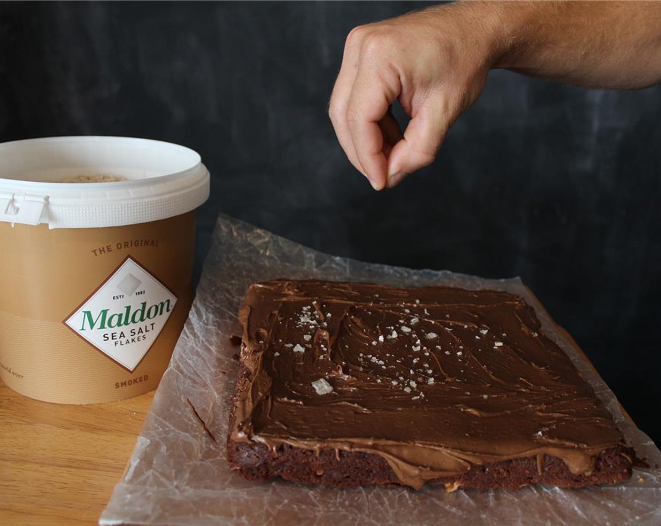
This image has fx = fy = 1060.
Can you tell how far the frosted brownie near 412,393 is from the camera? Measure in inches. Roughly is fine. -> roughly 21 inches
